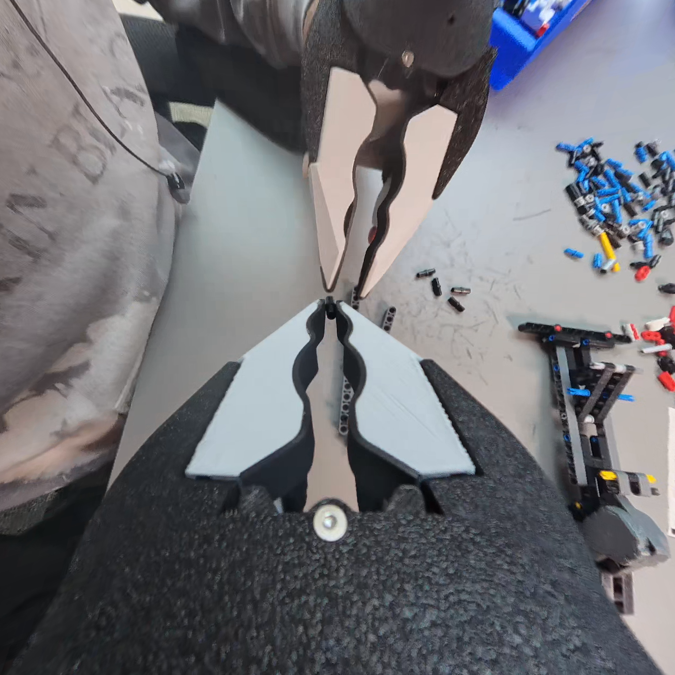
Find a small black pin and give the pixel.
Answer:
[329, 310]

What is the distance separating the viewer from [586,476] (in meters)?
0.236

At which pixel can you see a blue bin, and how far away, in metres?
[521, 47], 0.254 metres

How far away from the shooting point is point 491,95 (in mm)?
304

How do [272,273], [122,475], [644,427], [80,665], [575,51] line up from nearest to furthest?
[80,665], [122,475], [272,273], [644,427], [575,51]

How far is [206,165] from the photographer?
25.1 centimetres

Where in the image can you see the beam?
(389, 319)

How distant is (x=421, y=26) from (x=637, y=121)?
1.192ft

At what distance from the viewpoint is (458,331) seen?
0.259 m

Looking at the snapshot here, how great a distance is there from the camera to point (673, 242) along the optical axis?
11.60 inches

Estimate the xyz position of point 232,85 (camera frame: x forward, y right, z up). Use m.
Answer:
(0.248, -0.091, 0.217)

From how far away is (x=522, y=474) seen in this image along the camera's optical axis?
0.213 feet

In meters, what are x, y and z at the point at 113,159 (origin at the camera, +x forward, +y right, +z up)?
(0.184, -0.144, 0.114)

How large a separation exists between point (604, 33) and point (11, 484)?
2.376 ft

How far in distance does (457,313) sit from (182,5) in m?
0.349

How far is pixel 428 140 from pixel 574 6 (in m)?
0.236

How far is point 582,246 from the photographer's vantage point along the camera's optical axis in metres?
0.290

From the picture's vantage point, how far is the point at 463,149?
15.4 cm

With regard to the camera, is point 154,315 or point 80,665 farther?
point 154,315

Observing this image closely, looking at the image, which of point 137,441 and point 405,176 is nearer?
point 405,176
